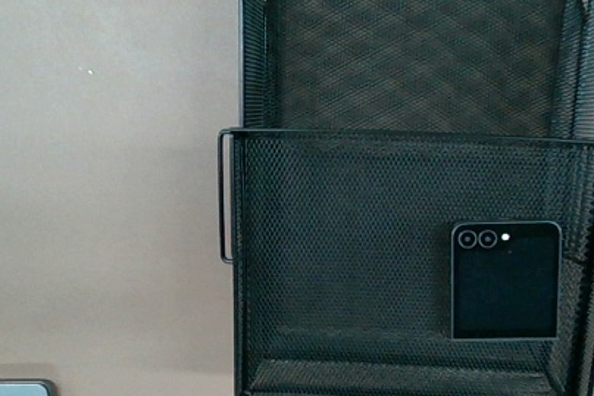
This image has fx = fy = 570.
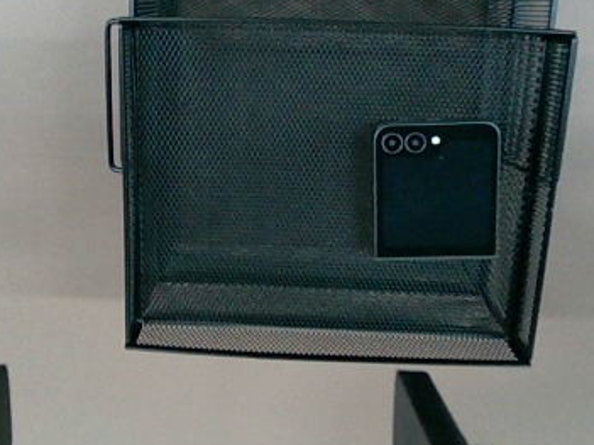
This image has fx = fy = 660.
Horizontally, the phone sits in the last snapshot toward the right.
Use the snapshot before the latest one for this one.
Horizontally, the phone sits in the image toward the right.
